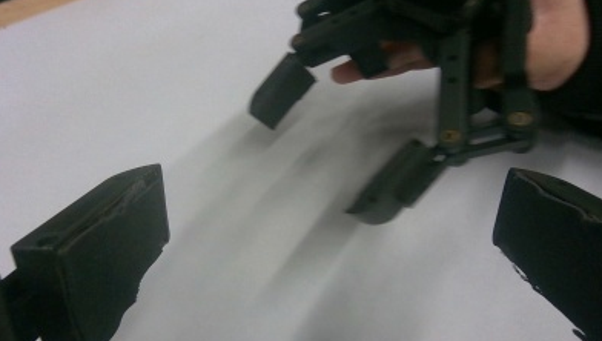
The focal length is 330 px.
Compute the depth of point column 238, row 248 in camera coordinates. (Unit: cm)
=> 18.3
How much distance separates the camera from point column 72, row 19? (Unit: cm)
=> 31.7
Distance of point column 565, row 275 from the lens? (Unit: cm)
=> 6.9
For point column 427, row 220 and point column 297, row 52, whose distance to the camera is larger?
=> point column 427, row 220
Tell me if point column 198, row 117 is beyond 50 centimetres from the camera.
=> No.
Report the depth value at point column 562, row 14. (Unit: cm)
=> 16.0
